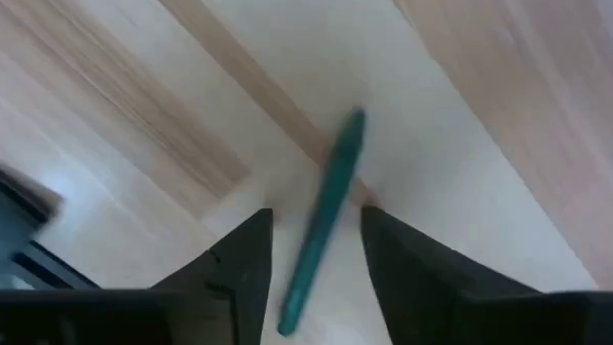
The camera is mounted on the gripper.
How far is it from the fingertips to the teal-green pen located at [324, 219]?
0.003 meters

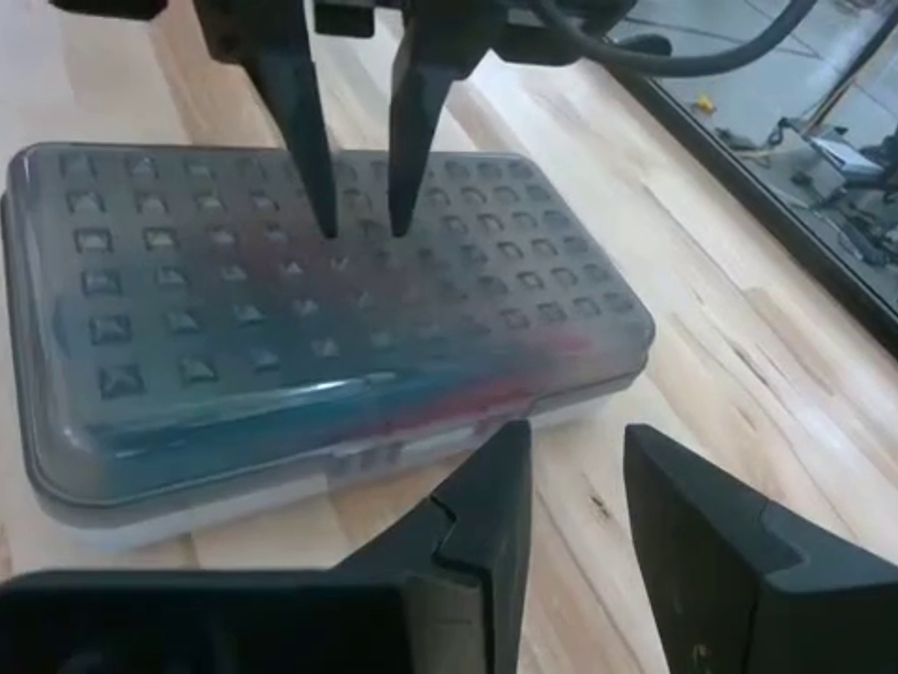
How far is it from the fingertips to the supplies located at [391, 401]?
0.087 meters

